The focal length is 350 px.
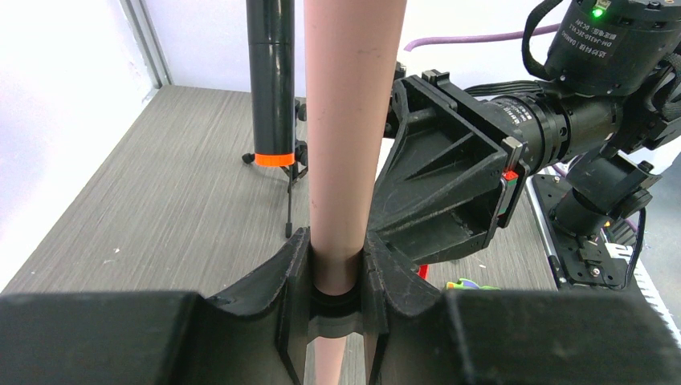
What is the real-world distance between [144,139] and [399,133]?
1.862 ft

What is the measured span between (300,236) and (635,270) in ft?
1.831

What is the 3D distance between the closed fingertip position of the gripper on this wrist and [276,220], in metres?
0.376

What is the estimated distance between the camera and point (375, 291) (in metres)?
0.083

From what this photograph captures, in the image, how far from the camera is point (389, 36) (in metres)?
0.068

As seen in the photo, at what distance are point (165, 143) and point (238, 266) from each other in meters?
0.294

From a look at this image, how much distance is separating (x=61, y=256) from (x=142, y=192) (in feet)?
0.438

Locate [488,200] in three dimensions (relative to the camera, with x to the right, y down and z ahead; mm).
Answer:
(83, 3, 192)

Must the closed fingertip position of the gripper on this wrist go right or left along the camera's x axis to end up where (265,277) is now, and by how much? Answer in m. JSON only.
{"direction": "left", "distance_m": 0.017}

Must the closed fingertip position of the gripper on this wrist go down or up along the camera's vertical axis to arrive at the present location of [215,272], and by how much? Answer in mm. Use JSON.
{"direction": "down", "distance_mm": 84}

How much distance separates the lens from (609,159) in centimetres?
42.0

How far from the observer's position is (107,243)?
18.64 inches

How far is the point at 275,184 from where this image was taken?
55.9cm

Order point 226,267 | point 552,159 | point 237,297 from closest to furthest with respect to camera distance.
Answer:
point 237,297, point 552,159, point 226,267

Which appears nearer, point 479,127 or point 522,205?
point 479,127

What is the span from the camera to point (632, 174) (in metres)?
0.403

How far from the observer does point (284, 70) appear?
0.267 metres

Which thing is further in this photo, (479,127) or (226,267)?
(226,267)

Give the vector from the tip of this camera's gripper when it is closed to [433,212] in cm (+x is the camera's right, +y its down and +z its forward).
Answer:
(4.9, -0.9, 2.4)

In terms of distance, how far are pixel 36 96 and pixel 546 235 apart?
2.474 feet

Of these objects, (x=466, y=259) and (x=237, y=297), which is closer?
(x=237, y=297)

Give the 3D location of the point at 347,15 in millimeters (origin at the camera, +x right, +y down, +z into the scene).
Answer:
(1, -34, 66)

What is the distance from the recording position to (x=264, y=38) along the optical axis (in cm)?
25.6

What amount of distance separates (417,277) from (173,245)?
1.518 feet

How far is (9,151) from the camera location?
0.445m

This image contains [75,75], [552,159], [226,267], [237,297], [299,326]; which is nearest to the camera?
[237,297]

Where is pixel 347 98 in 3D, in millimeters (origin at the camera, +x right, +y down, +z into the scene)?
(2, -21, 76)
